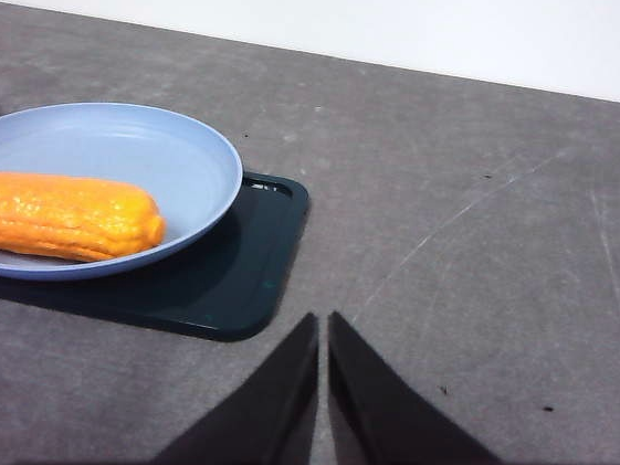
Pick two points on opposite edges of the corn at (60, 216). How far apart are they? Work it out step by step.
Actual size ≈ 4.6 cm
Edges: (57, 257), (64, 175)
Size in pixels = √((64 - 57)² + (257 - 175)²) = 82 px
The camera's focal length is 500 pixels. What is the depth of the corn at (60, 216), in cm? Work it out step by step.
Depth = focal length · actual size / size in pixels = 500 · 4.6 / 82 = 28.0 cm
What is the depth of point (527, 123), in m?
0.582
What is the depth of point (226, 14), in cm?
68.3
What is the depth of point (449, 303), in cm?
30.9
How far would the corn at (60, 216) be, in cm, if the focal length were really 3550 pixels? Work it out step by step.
Depth = focal length · actual size / size in pixels = 3550 · 4.6 / 82 = 199.1 cm
